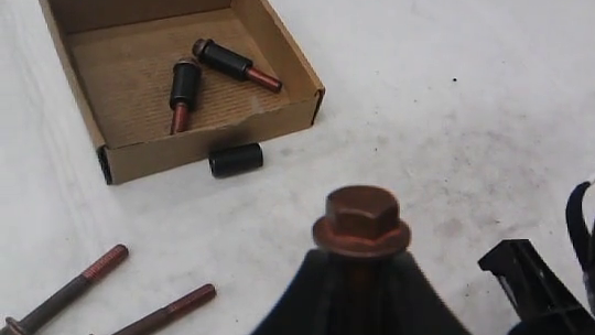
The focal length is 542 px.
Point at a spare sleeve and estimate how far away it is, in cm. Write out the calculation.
Position in the image: (237, 161)
Opposite edges: (209, 166), (262, 155)
Size in pixels = sqrt((262 - 209)^2 + (166 - 155)^2) = 54 px
Actual size: about 3.6 cm
Depth = focal length * actual size / size in pixels = 542 * 3.6 / 54 = 36.1 cm
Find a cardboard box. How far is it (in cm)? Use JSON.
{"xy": [166, 151], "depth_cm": 34.7}
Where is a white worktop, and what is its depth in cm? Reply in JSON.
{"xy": [496, 67], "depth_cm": 50.7}
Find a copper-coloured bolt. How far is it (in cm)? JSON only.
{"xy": [363, 224], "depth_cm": 10.7}
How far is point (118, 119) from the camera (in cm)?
37.9
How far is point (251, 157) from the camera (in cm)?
37.0
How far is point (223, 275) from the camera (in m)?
0.328
